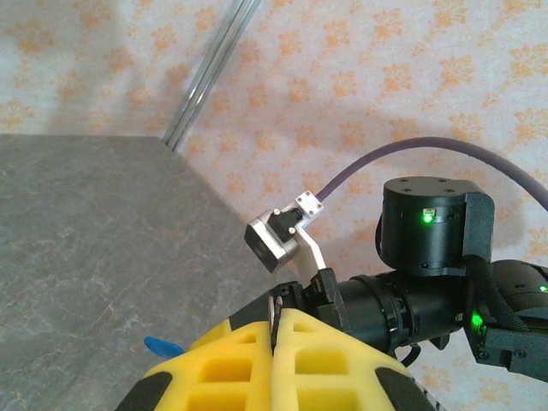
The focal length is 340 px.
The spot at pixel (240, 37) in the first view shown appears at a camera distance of 0.713 m.
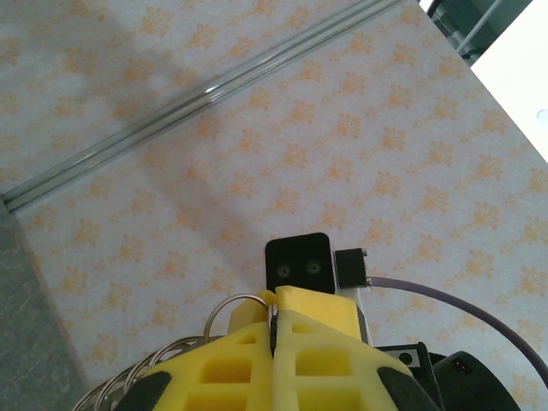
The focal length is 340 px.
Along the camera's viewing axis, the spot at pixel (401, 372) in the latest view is 0.062 m out.
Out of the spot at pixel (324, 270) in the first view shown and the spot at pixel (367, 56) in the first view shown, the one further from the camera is the spot at pixel (367, 56) in the first view shown.
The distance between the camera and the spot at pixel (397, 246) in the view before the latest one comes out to 0.235 m.
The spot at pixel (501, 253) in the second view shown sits 0.618 m from the camera.
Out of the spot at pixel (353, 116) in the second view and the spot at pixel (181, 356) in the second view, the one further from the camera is the spot at pixel (353, 116) in the second view.
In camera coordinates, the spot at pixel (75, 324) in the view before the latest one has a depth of 0.368 m.
